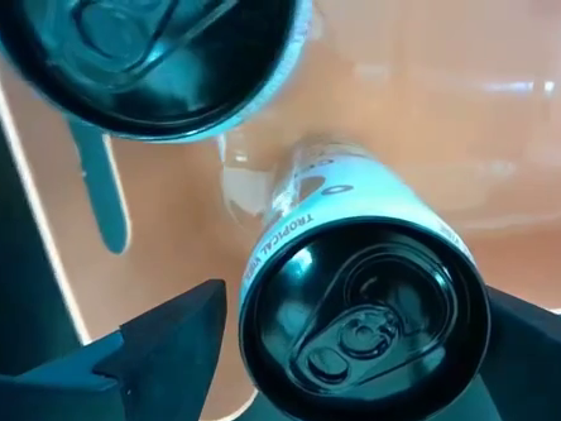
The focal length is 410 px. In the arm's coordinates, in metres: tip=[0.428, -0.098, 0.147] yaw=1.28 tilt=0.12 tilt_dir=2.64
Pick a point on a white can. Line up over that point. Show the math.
White can: pixel (361, 315)
Going straight down, the gripper lands at: (346, 302)
Gap right in the picture ≈ 0.001 m
Gap up in the picture ≈ 0.008 m (measured parallel to the ground, though from here the point appears below the landing spot)
Picture right, in the arm's axes = (cos(yaw), sin(yaw)) = (cos(1.28), sin(1.28)) = (0.287, 0.958)
Picture up, in the arm's axes = (-sin(yaw), cos(yaw)) = (-0.958, 0.287)
Move = gap right × picture right + gap up × picture up = 0.001 × (0.287, 0.958) + 0.008 × (-0.958, 0.287) = (-0.007, 0.003) m
Target = tip + move = (0.428, -0.098) + (-0.007, 0.003) = (0.421, -0.095) m
Length of the move = √((-0.007)² + 0.003²) = 0.008 m
Lined up before moving (within 0.02 m)? 0.008 < 0.02, so yes
